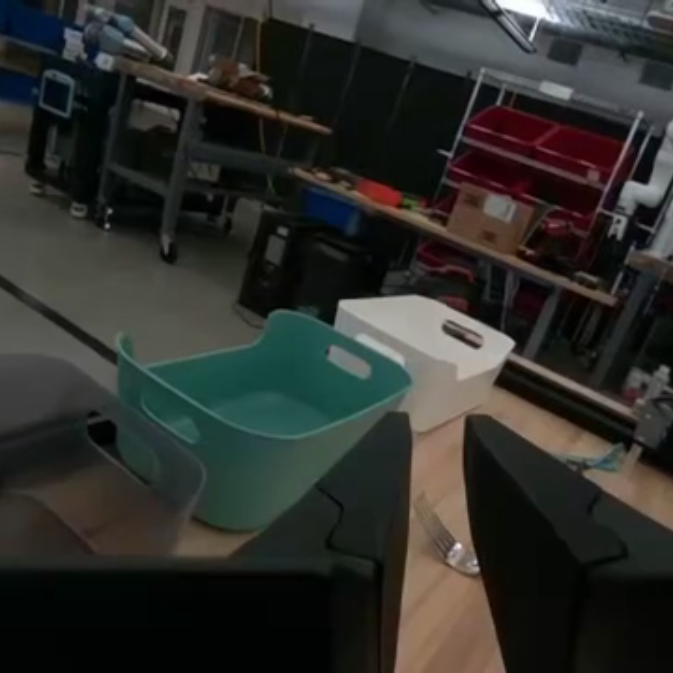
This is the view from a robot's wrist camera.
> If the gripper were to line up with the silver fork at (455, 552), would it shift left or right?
right
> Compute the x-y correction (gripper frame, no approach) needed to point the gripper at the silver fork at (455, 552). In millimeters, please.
right 33 / down 223
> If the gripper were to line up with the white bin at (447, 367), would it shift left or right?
right
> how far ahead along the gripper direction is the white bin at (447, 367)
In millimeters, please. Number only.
412
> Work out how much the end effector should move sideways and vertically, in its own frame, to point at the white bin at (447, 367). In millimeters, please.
right 40 / down 153
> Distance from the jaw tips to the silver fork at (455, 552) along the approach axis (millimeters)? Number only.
246
